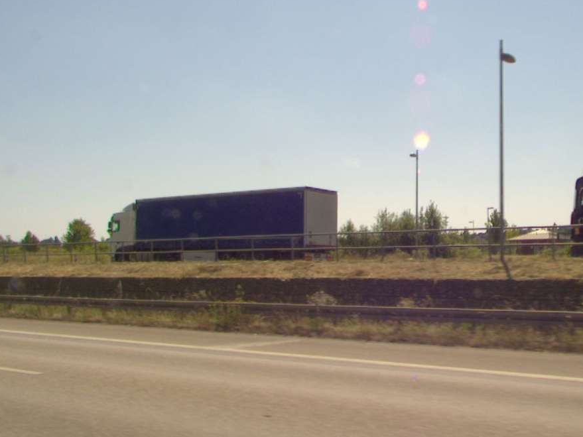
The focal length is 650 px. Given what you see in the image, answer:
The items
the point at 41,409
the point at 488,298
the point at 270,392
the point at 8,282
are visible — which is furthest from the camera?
the point at 8,282

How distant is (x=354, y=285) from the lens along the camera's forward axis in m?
19.6

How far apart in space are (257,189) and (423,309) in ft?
61.8

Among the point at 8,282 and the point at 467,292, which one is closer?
the point at 467,292

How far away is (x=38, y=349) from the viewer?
574 inches

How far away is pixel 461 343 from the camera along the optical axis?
13.6 meters

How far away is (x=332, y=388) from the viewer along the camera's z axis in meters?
8.88

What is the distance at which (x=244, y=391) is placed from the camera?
871 cm

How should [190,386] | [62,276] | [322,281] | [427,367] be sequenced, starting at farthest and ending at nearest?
[62,276], [322,281], [427,367], [190,386]

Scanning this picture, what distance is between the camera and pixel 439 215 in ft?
176

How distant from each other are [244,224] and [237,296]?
13.4m

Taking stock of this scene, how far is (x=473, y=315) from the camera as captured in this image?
45.5ft

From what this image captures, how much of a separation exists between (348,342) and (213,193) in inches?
936

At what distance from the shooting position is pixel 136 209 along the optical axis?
140 ft

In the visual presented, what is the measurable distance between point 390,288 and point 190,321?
6.05m

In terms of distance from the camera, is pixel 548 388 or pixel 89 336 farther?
pixel 89 336

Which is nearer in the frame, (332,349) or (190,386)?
(190,386)

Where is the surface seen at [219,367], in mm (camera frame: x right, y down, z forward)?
(-1181, 2414, 11224)

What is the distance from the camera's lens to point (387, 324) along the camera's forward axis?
61.3 ft

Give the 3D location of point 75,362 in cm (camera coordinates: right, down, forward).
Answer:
(-375, 248, 1231)

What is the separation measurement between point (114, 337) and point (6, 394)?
26.6 feet

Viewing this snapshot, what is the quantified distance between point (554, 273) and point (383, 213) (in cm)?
3849

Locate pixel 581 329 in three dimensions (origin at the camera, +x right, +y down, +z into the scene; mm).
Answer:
(5875, 2163, 12410)
